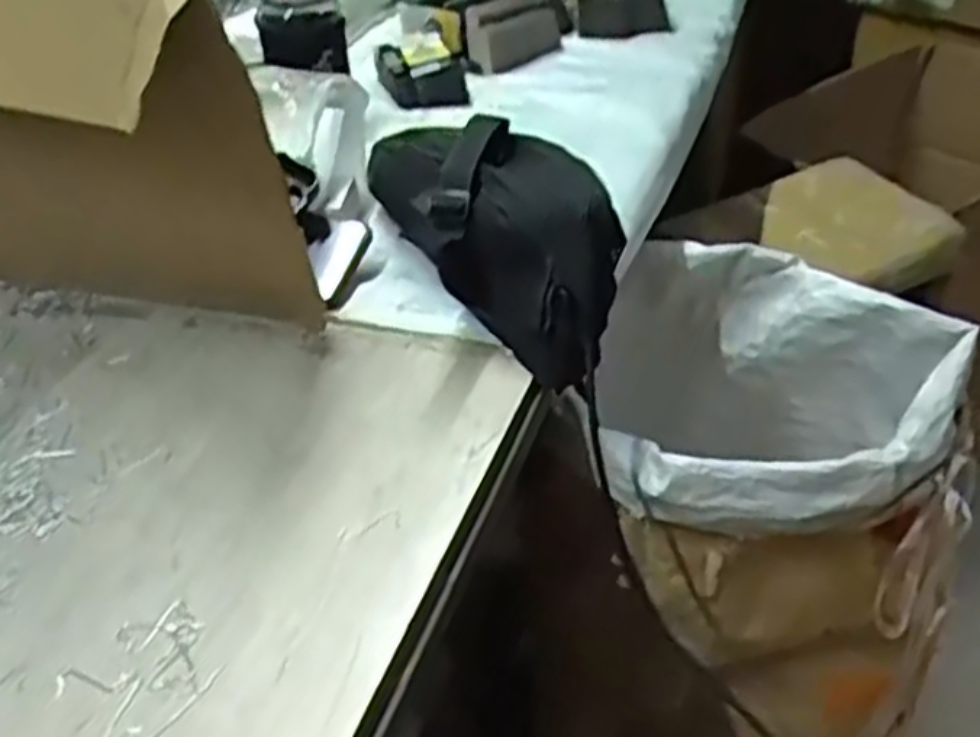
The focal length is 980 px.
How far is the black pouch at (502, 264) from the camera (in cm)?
71.4
